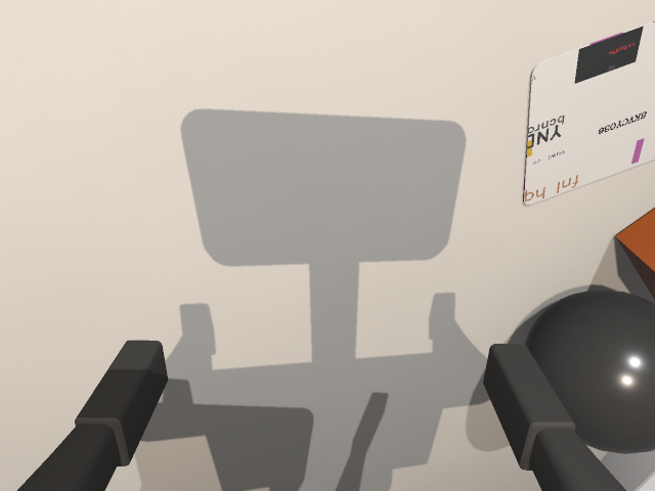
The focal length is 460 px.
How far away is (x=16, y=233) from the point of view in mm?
127

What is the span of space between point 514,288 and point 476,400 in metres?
0.092

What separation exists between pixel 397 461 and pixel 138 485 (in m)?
0.152

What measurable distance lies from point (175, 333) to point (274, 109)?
0.300ft

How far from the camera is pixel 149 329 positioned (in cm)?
16.4

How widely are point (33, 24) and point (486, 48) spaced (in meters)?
0.109

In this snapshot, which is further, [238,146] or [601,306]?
[601,306]

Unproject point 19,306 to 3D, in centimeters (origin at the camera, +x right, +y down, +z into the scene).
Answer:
(-9.5, 1.9, 14.3)

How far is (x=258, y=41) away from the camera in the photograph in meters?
0.111

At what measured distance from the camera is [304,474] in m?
0.270

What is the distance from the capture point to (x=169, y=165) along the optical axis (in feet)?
0.412

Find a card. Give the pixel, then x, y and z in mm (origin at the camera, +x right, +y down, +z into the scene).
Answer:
[591,114], at (85, -42, 149)

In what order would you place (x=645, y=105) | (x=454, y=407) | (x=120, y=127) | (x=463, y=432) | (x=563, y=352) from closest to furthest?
(x=120, y=127) < (x=645, y=105) < (x=563, y=352) < (x=454, y=407) < (x=463, y=432)

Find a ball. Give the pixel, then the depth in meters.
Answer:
(601, 366), 0.172 meters

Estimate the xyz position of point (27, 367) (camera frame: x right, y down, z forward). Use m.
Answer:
(-0.104, 0.042, 0.161)

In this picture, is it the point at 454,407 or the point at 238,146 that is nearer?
the point at 238,146

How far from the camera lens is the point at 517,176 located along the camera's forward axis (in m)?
0.160

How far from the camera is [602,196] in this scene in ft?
0.583

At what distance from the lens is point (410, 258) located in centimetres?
17.3
